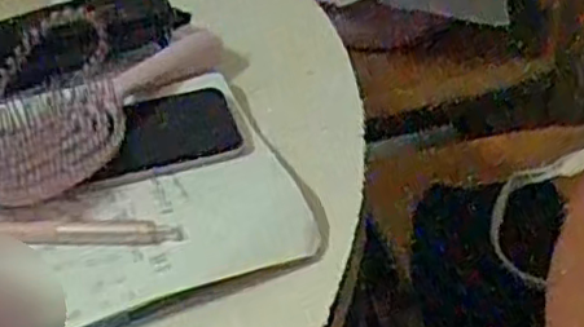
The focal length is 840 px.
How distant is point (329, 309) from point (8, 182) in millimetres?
177

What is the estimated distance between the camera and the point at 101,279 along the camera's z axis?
0.412m

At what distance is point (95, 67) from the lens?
1.855 ft

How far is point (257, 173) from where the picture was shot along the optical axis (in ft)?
1.546

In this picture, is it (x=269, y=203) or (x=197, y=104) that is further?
(x=197, y=104)

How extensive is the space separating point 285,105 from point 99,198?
0.166 meters

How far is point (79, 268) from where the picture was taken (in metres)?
0.419

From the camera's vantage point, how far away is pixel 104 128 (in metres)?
0.488

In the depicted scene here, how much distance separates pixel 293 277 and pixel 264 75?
210 millimetres

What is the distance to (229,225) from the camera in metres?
0.437

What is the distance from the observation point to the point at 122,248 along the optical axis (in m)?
0.425

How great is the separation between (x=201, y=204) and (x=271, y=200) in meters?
0.038

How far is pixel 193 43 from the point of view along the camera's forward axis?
57.9cm

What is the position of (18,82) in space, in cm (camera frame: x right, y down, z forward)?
(-17.9, -5.3, 54.9)

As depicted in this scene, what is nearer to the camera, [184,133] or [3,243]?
[3,243]

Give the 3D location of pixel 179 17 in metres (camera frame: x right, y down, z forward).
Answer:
(-0.078, -0.101, 0.575)

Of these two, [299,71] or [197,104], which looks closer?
[197,104]

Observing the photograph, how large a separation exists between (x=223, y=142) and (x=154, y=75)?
81 mm

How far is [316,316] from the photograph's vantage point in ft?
1.306

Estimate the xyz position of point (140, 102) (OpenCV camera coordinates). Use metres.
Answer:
(-0.093, -0.037, 0.516)

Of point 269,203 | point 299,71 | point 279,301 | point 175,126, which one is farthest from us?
point 299,71

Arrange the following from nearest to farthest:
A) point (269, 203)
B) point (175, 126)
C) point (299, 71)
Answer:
point (269, 203), point (175, 126), point (299, 71)

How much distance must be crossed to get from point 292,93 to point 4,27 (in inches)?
7.61
